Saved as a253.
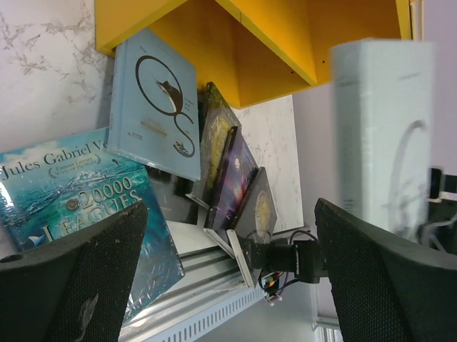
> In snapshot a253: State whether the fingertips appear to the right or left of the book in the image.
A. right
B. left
A
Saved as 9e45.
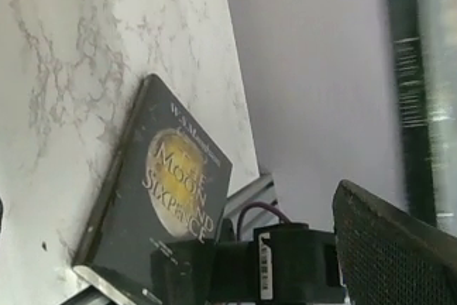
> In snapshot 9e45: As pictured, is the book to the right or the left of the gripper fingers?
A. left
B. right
A
